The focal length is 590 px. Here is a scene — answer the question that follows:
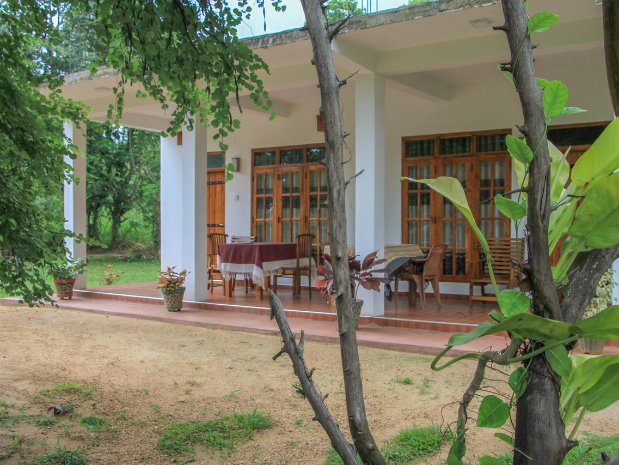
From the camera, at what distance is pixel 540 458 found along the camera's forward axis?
41.0 inches

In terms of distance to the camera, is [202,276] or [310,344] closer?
[310,344]

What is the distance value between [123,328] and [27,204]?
14.9 ft

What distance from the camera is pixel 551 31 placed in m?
5.95

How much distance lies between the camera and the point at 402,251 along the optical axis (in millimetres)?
7656

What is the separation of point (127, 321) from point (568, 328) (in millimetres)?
7550

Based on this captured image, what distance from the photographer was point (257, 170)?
10.5 meters

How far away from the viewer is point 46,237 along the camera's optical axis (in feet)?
10.4

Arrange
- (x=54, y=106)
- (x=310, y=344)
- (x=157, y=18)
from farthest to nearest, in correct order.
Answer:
1. (x=310, y=344)
2. (x=54, y=106)
3. (x=157, y=18)

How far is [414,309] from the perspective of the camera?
7.66 meters

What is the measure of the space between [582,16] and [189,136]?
17.5 ft

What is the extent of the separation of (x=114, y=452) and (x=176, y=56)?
2211mm

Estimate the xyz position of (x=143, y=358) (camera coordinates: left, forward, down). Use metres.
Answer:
(1.62, 5.77, 1.23)

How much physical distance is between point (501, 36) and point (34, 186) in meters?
4.77

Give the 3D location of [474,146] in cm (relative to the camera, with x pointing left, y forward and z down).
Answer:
(-237, 843, -123)

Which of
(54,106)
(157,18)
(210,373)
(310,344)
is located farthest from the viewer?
(310,344)

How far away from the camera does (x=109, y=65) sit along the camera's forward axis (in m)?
3.56

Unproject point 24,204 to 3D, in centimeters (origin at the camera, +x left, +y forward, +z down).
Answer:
(147, 306, -14)

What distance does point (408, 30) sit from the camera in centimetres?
613

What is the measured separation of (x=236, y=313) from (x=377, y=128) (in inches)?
126

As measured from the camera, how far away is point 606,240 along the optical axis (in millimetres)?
1012

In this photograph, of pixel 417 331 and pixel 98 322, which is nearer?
pixel 417 331
